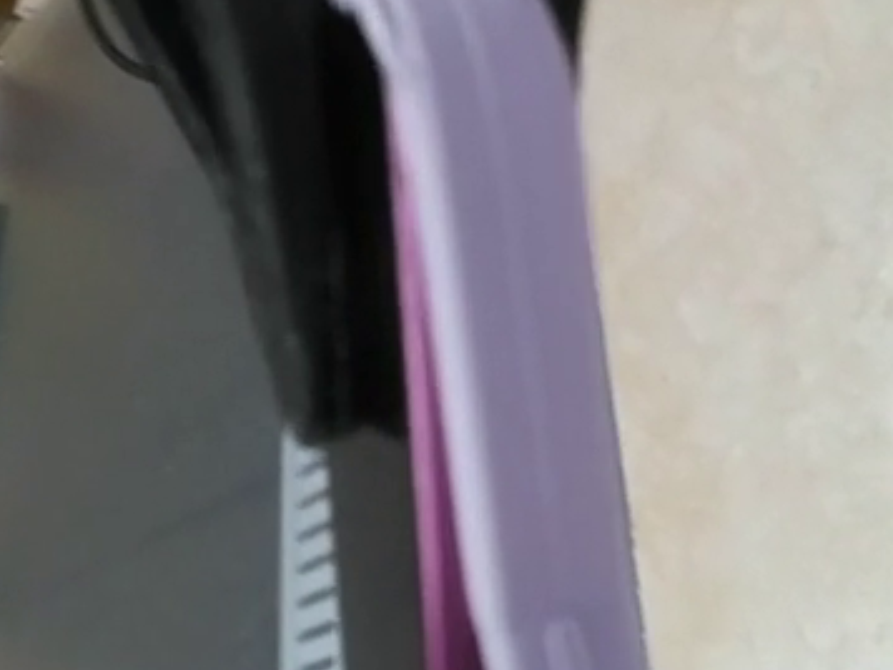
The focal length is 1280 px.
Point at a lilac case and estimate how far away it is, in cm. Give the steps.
Position in the image: (455, 21)
Edges: (433, 367), (600, 331)
Size in the image = sqrt((600 - 433)^2 + (367 - 331)^2) = 171 px
Real size ≈ 1.1 cm
Depth = focal length * real size / size in the image = 1280 * 1.1 / 171 = 8.2 cm
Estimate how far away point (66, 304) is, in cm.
61.8
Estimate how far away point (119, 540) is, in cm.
48.3
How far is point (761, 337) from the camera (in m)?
0.288
